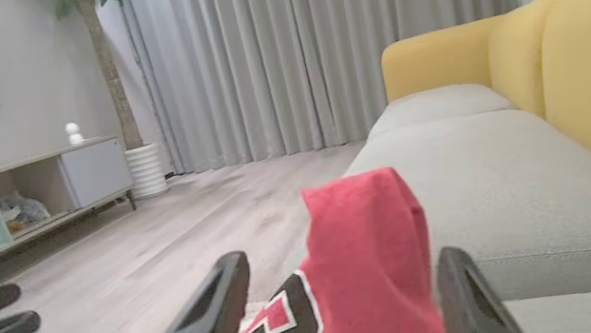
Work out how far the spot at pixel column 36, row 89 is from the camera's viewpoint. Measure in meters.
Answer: 3.052 meters.
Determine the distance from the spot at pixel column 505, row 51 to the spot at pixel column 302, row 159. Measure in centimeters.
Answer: 183.2 centimeters or so.
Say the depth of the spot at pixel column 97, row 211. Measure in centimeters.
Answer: The spot at pixel column 97, row 211 sits about 333.6 centimeters away.
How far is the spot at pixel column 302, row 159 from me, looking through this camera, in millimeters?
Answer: Around 3503 millimeters.
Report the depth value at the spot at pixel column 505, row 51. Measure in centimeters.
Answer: The spot at pixel column 505, row 51 sits about 190.9 centimeters away.
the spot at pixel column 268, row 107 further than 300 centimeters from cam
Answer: yes
